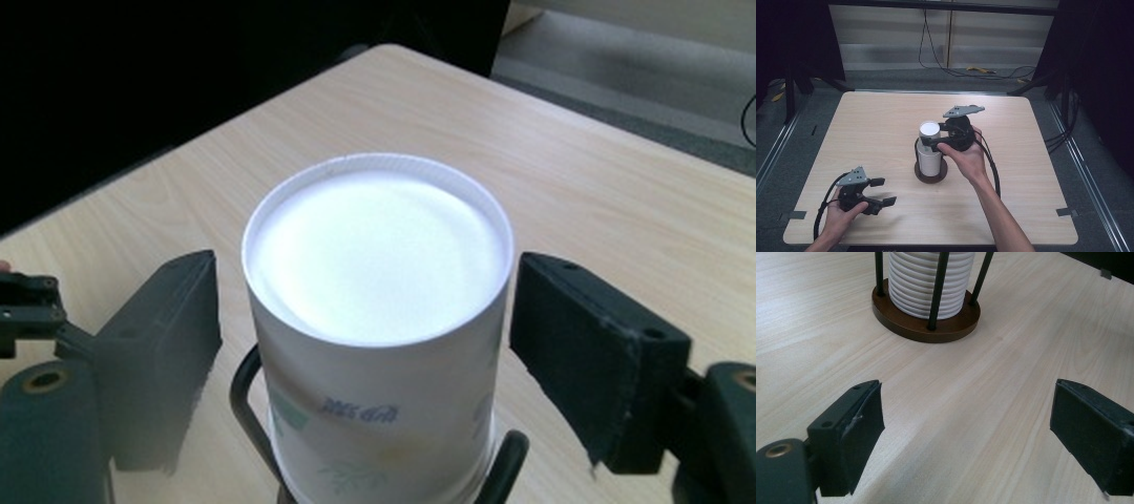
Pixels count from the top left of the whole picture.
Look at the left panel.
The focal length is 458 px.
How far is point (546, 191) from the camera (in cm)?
36.7
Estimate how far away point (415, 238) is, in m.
0.105
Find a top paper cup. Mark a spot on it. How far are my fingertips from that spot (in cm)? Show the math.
Where the fingertips would meet: pixel (360, 278), depth ≈ 11.2 cm
Top paper cup: pixel (374, 347), depth ≈ 8.4 cm
Ahead = object depth - fingertip depth = 8.4 - 11.2 = -2.8 cm
Right of the fingertips ≈ 0.0 cm
Down from the fingertips ≈ 1.1 cm
Straight-line distance = √(ahead² + right² + down²) = √((-2.8)² + 0.0² + 1.1²) = 3.0 cm
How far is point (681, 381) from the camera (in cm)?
6.9
